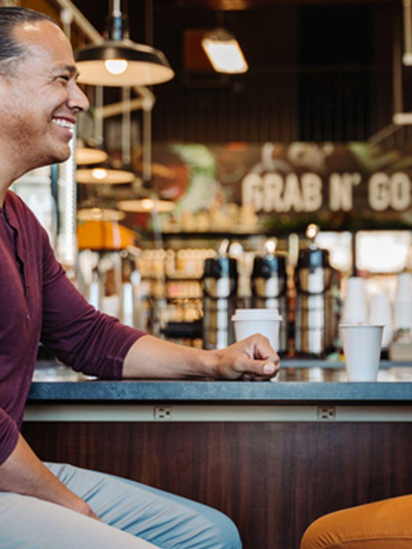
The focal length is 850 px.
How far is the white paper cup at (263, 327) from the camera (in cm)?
203.3
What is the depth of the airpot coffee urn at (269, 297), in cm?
313.3
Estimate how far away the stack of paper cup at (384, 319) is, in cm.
327.9
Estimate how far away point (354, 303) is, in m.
3.152
